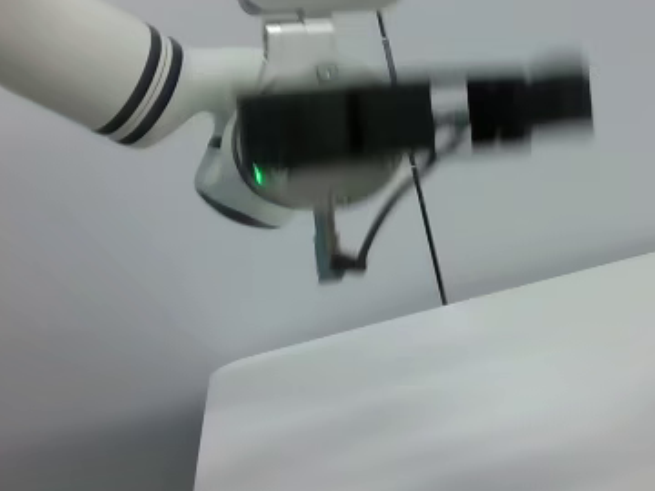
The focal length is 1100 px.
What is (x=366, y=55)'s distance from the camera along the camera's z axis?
838mm

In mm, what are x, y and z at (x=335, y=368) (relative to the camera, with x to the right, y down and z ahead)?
(6, 84, 758)

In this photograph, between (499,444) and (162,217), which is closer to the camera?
(499,444)

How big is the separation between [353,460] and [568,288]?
0.284 m

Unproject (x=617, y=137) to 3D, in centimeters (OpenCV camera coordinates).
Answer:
(23.0, -8.6, 85.7)

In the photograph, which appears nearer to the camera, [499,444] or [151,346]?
[499,444]

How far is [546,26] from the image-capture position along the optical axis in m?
0.838

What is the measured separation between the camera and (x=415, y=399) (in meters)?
0.662

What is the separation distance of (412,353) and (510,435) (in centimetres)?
17.8

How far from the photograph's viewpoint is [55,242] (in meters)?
0.822

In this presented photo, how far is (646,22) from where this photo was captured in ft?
2.752

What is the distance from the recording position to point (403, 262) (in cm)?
84.8

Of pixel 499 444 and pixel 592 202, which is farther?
pixel 592 202

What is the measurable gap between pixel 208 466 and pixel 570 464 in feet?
0.717

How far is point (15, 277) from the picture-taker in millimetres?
825

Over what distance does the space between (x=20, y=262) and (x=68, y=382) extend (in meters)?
0.096

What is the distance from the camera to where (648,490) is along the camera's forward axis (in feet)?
1.583

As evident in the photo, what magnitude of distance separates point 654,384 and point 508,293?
247mm

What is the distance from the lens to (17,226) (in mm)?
818

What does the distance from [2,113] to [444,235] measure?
340 mm

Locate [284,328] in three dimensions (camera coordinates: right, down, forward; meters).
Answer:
(-0.032, 0.063, 0.846)
